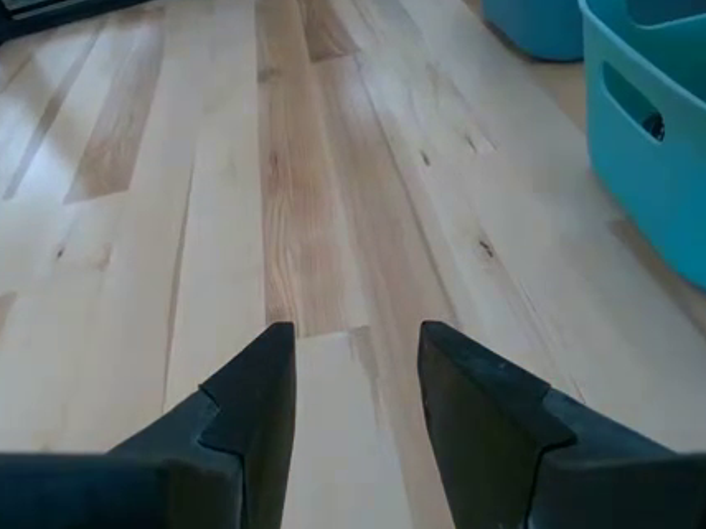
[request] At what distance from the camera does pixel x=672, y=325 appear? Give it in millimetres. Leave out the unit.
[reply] 204
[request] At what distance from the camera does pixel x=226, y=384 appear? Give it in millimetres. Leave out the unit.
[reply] 77
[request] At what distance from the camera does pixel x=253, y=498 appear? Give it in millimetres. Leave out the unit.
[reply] 68
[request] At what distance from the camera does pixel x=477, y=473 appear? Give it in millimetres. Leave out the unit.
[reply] 79
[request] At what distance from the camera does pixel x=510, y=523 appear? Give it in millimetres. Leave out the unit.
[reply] 70
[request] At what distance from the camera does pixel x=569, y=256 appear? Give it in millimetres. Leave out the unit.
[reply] 235
